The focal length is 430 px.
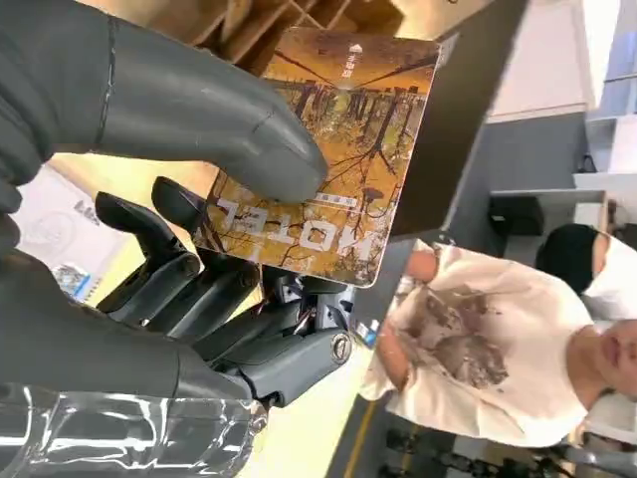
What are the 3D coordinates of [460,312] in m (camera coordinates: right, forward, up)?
(0.349, 1.061, -0.180)

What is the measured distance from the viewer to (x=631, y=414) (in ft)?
8.234

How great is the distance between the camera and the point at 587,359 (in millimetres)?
847

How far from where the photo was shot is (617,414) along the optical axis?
2.540 m

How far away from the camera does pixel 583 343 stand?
865 millimetres

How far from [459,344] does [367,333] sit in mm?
464

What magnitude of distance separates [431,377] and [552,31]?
0.736 m

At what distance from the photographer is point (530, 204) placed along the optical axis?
2.992 meters

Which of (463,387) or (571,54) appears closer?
(571,54)

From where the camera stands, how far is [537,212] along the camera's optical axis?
118.23 inches

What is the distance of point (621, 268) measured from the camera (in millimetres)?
2005

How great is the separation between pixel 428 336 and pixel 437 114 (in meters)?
0.758

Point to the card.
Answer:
(334, 130)

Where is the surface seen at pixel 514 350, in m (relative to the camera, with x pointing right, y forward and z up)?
(0.433, 0.951, -0.246)

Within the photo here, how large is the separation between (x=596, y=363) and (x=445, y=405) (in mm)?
317

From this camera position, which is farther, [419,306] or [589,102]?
[419,306]

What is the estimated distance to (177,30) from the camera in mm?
409
